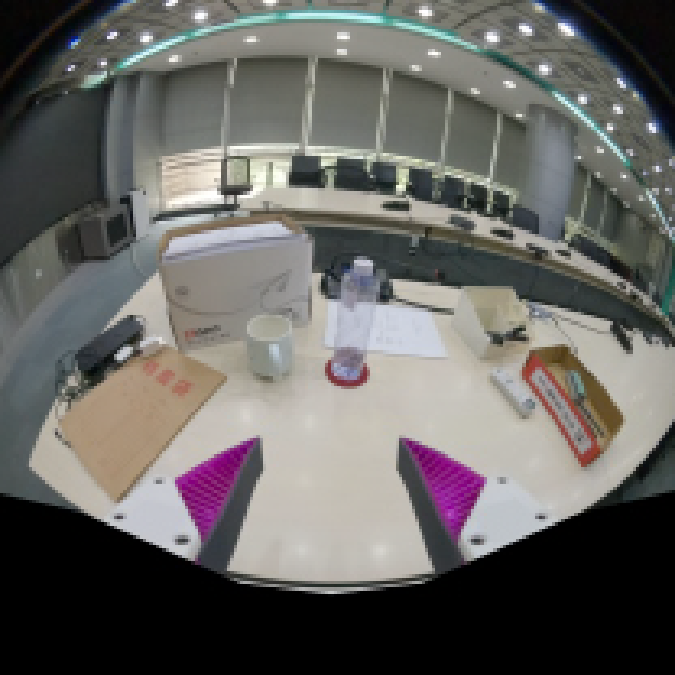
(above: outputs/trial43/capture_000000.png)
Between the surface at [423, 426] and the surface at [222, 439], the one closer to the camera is the surface at [222, 439].
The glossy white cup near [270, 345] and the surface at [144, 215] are 14.3 ft apart.
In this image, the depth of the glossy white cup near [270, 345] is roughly 1.6 ft.
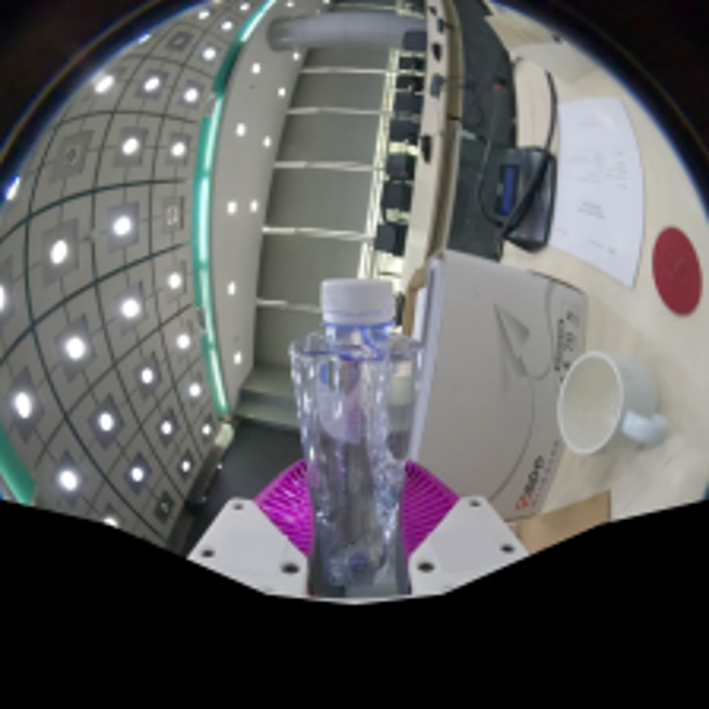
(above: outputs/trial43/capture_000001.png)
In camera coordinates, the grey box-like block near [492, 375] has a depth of 0.8 ft.
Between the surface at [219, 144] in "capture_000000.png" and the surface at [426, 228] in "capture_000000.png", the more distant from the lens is the surface at [219, 144] in "capture_000000.png".
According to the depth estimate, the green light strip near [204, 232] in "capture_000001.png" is 9.1 ft from the camera.
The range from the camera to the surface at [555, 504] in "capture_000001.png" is 0.8 ft.
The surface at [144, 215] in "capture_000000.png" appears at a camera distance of 10.6 ft.
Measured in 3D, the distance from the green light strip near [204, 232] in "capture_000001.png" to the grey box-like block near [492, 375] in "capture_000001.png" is 11.7 ft.
